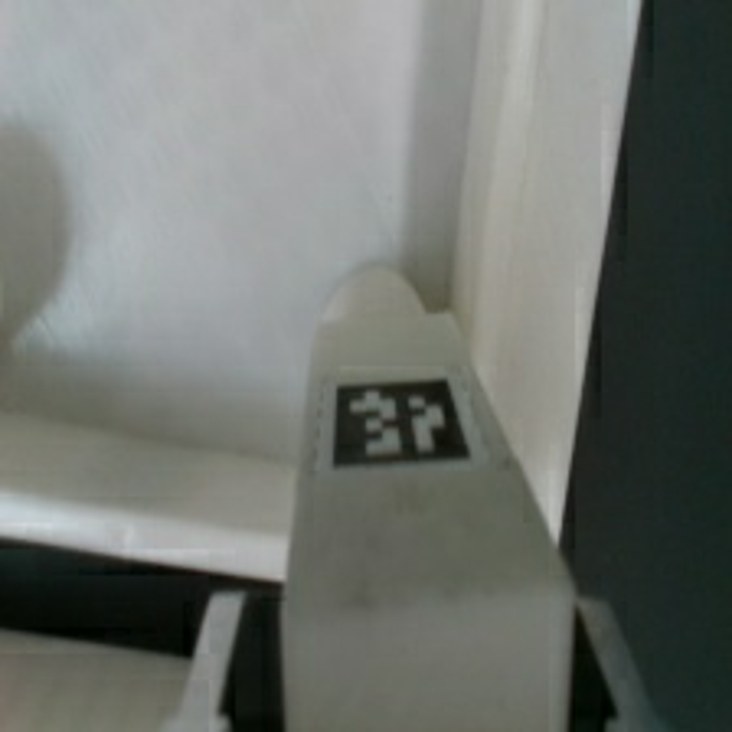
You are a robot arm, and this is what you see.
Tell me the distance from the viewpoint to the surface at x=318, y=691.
Depth: 6.0 centimeters.
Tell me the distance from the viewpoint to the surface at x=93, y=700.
Depth: 14.5 centimeters.
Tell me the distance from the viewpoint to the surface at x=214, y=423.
Depth: 14.6 centimeters.
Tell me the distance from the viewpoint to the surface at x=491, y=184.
Depth: 11.5 centimeters.
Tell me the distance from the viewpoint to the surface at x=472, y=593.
Depth: 6.1 centimeters.
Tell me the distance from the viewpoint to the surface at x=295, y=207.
Depth: 13.8 centimeters.
